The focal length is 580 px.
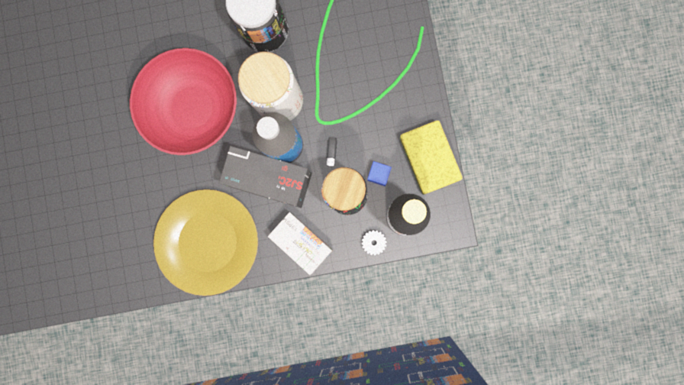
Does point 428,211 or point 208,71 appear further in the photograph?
point 208,71

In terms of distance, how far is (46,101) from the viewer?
101.5cm

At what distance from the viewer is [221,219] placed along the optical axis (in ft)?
3.214

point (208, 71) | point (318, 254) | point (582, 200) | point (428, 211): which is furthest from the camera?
point (582, 200)

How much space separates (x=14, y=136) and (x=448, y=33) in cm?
132.3

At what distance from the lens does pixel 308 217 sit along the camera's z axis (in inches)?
38.45

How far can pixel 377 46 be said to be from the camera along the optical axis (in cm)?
99.2

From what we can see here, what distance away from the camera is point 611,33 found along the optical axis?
1845mm

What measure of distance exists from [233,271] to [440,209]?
0.358 meters

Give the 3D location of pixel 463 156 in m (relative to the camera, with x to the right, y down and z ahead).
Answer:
(0.386, -0.115, 1.840)

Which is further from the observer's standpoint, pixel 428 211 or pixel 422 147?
pixel 422 147

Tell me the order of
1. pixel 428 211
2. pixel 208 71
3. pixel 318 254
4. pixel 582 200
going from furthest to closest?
pixel 582 200, pixel 208 71, pixel 318 254, pixel 428 211

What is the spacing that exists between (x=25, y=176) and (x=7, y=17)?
289 mm

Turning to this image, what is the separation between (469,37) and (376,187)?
1079mm

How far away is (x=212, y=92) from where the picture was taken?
3.267 feet

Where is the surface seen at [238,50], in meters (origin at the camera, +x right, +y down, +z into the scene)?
(-0.179, -0.245, 1.004)

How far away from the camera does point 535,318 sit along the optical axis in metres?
1.792

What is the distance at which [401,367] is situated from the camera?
4.962ft

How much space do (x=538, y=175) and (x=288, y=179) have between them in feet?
3.779

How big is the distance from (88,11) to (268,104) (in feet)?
1.385

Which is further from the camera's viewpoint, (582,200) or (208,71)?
(582,200)

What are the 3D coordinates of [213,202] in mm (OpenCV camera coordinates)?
(-216, 17, 976)

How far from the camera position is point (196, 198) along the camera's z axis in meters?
0.976
